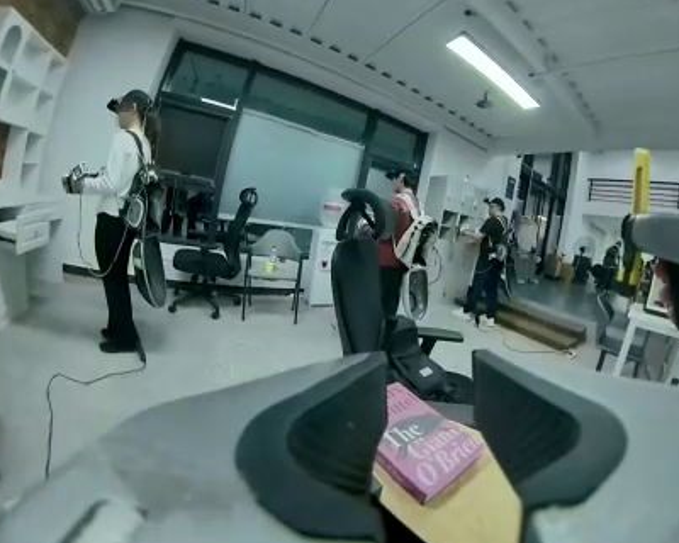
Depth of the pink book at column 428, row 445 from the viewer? 0.40 m
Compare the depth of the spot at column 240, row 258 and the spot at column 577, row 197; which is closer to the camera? the spot at column 240, row 258
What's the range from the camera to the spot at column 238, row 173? 2.83 m
